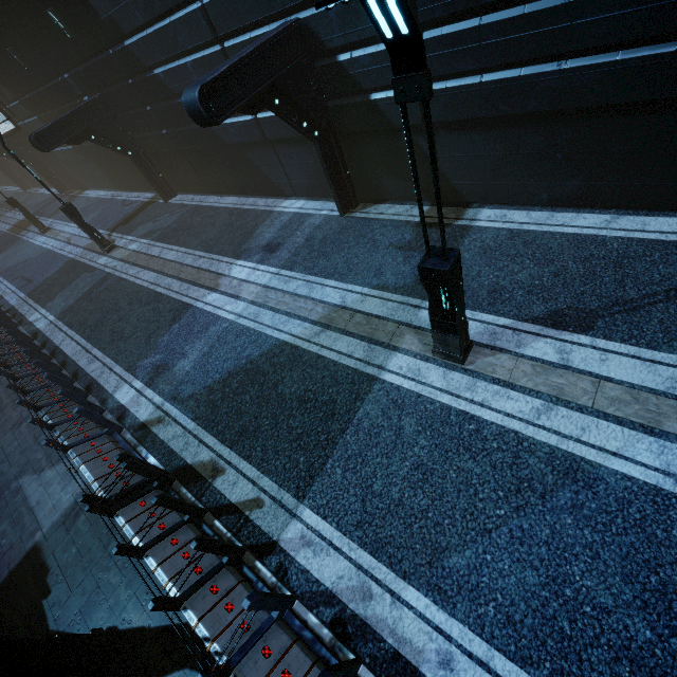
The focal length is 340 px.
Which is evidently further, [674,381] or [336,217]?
[336,217]

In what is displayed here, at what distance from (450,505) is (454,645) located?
164 cm

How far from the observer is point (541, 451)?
5.27 meters

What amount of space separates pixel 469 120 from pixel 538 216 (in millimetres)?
2852

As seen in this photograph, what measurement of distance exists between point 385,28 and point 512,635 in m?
6.71

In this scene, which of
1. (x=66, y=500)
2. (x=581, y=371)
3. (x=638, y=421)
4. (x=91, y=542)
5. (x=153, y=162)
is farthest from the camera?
(x=153, y=162)

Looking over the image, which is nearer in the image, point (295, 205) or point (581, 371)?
point (581, 371)

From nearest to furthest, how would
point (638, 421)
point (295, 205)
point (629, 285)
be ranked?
point (638, 421)
point (629, 285)
point (295, 205)

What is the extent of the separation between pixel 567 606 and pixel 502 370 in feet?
11.2

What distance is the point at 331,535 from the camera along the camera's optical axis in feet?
18.2

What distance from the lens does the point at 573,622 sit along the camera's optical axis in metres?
4.07

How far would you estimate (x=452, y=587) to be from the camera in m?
4.64

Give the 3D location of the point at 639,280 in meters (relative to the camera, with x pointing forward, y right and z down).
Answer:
(6.44, 5.72, -1.10)

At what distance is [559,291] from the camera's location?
6.88 meters

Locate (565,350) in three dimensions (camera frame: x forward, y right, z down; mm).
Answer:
(6098, 4087, 219)

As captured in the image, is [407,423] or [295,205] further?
[295,205]

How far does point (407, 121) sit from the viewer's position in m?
3.66

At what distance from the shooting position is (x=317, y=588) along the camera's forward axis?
515 centimetres

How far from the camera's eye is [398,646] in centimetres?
445

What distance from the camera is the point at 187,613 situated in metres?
4.87

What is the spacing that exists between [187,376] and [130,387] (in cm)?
196

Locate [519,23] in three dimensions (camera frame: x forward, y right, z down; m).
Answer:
(6.00, 3.22, -5.58)

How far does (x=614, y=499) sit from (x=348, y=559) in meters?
3.86
